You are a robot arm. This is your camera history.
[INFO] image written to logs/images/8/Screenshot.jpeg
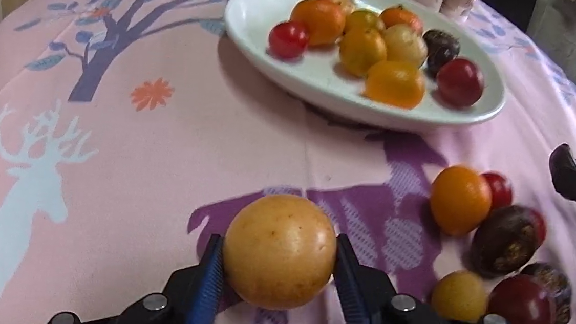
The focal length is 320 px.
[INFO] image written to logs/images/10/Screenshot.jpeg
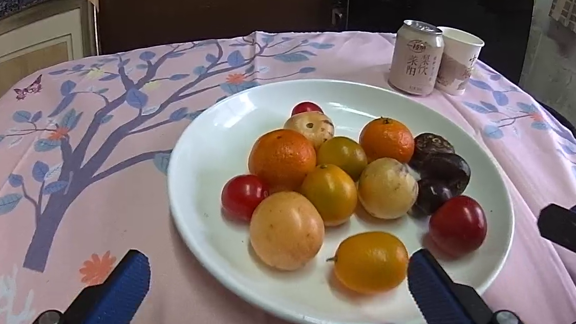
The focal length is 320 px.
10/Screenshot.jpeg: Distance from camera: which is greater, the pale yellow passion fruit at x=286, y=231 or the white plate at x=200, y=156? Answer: white plate
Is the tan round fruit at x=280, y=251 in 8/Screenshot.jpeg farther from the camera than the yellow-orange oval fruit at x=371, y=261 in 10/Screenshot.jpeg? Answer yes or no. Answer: No
